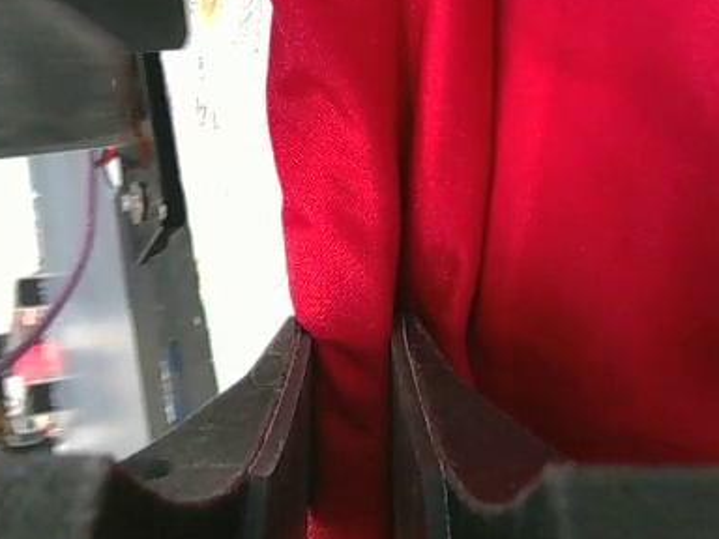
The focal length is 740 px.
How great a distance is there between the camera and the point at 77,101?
92 millimetres

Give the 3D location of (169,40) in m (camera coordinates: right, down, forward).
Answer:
(-0.043, -0.052, 0.165)

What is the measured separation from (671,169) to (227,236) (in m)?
0.180

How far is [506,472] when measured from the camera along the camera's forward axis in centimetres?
7.4

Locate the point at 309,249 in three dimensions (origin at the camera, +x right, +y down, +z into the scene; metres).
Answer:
(-0.009, -0.004, 0.128)

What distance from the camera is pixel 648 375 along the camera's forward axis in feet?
0.352

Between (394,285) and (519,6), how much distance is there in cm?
5.2

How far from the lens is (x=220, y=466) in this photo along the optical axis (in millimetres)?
75

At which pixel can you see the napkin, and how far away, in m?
(663, 152), 0.100 m

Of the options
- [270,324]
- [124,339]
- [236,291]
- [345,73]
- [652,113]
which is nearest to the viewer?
[652,113]

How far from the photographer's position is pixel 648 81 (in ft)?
0.330

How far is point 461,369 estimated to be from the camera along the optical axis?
13.9 cm

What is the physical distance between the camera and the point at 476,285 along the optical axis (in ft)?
0.452

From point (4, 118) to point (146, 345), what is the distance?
29.8cm

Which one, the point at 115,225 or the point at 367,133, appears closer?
the point at 367,133

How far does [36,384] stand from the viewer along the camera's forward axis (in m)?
0.802

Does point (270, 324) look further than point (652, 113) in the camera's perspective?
Yes
